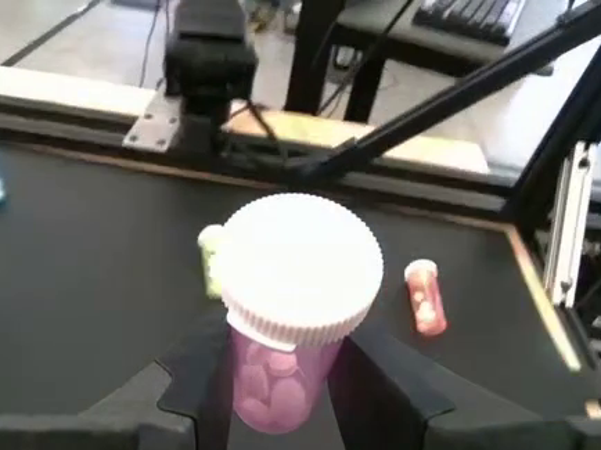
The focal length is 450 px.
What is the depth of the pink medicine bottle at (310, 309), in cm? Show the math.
True size ~ 2.3 cm
Edge pixels: (227, 320), (372, 302)
Size in the image = sqrt((372 - 227)**2 + (320 - 302)**2) = 146 px
Distance from the camera = focal length * true size / size in the image = 450 * 2.3 / 146 = 7.1 cm
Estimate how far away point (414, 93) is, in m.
2.144
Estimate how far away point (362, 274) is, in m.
0.069
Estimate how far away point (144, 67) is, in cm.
268.9
